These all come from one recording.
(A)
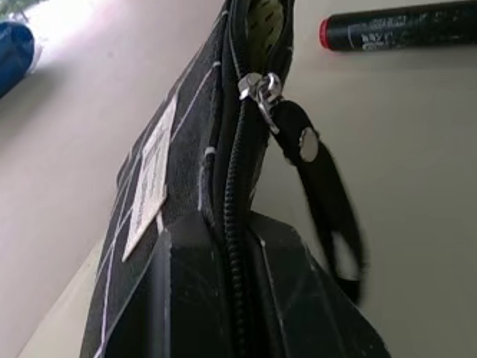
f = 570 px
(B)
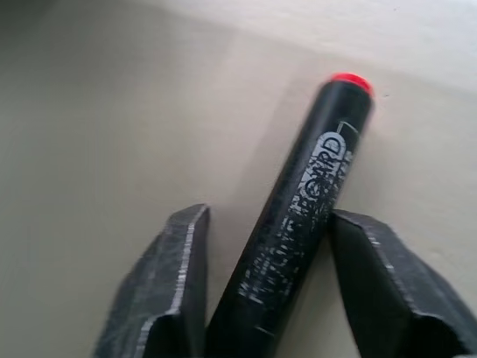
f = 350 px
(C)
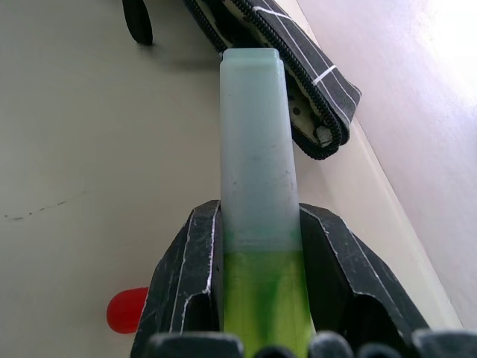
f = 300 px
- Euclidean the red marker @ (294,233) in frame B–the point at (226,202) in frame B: 2.6cm
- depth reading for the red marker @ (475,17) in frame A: 23.5cm
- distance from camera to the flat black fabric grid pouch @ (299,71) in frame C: 14.4cm
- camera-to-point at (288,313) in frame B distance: 8.5cm
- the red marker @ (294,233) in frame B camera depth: 8.5cm
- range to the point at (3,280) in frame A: 25.0cm
